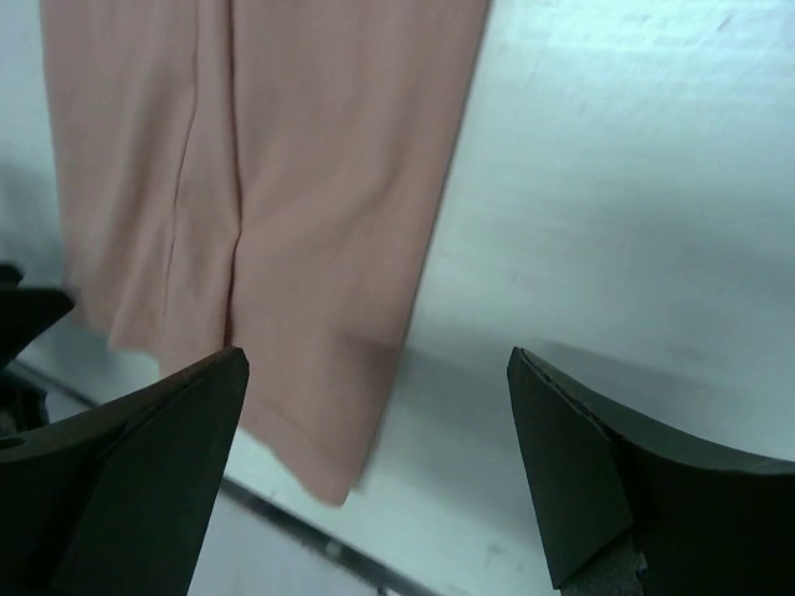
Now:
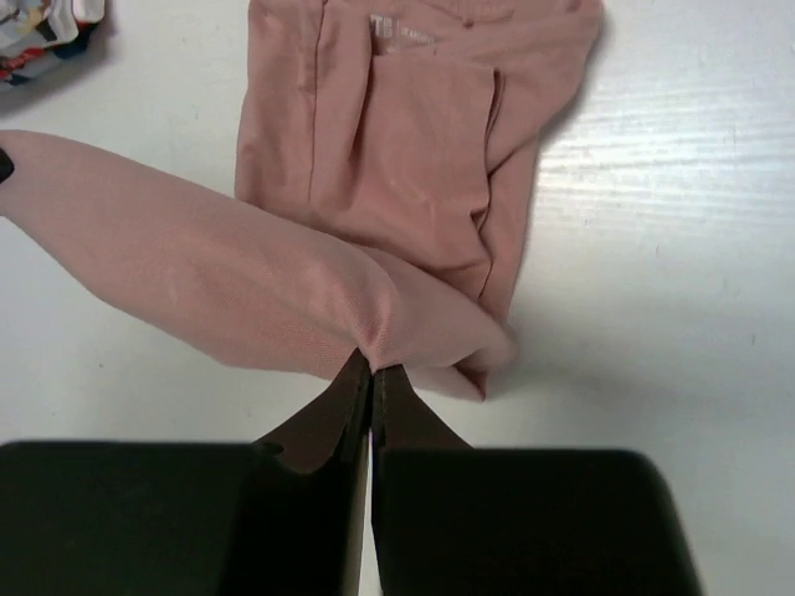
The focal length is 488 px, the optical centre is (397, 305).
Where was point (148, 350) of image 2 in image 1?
out of view
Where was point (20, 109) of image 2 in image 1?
out of view
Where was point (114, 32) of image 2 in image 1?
out of view
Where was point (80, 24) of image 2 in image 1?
out of view
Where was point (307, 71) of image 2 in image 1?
out of view
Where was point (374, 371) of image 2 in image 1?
on the gripper
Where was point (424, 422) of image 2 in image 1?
on the gripper
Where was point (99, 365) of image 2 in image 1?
out of view
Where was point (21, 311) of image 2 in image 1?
out of view
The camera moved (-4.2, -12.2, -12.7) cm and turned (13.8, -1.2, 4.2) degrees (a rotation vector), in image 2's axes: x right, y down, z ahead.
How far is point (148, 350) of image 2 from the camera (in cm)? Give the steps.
Same point in image 1: out of view, so can't triangulate
Estimated depth: about 44.5 cm
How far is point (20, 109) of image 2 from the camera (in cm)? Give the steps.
Same point in image 1: out of view, so can't triangulate
Estimated depth: about 49.3 cm
